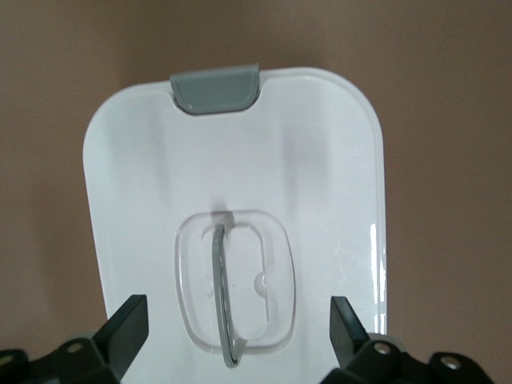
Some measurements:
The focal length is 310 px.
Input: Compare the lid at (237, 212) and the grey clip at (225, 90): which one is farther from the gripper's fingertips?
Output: grey clip
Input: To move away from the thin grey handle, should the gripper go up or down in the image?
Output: up
